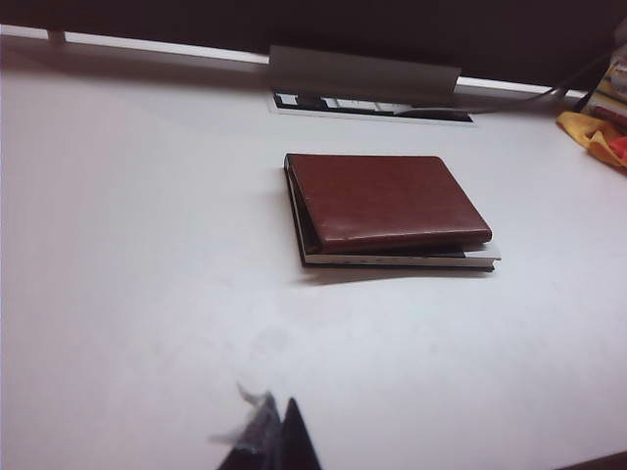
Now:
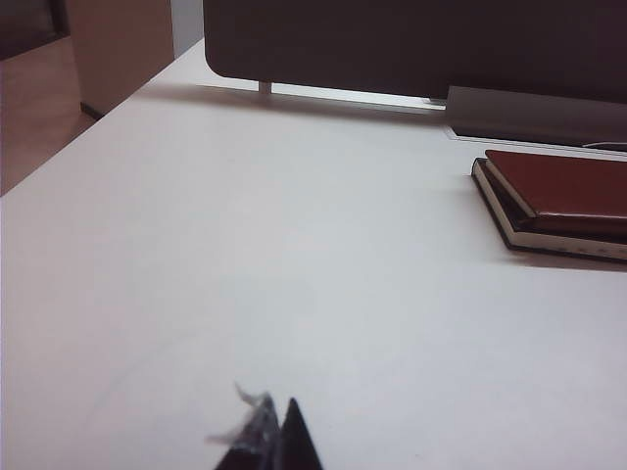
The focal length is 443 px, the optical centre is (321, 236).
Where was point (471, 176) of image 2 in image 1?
[284, 171]
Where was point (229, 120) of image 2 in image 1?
[10, 100]
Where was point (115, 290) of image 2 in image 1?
out of view
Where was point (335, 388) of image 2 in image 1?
out of view
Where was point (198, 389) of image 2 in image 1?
out of view
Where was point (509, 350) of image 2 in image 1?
[286, 389]
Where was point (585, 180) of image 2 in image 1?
[373, 189]
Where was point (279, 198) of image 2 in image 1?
[75, 229]
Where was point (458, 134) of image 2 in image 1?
[278, 106]
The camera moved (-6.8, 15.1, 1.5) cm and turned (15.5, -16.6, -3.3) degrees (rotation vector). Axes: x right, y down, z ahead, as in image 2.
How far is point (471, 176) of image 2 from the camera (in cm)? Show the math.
Match in image 1: (284, 171)
Lens distortion: small
With the camera's turn undone = (284, 171) rotated by (-15.5, 16.6, 3.3) degrees = (415, 294)
Shift in y = 294 - 176 = 118 px
Pixels from centre = 294 - 236 = 58 px
Depth = (focal length * move down - pixels from centre * move ahead) / shift = (443 * 15.1 - 58 * 1.5) / 118 = (6689.3 - 87) / 118 = 6602.3 / 118 = 56.0 cm
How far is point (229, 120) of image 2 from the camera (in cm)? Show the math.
Match in image 1: (10, 100)
Lens distortion: small
With the camera's turn undone = (10, 100) rotated by (-15.5, 16.6, 3.3) degrees = (185, 223)
Shift in y = 223 - 120 = 103 px
Pixels from centre = 223 - 236 = -13 px
Depth = (focal length * move down - pixels from centre * move ahead) / shift = (443 * 15.1 - (-13) * 1.5) / 103 = (6689.3 - (-19.5)) / 103 = 6708.8 / 103 = 65.1 cm
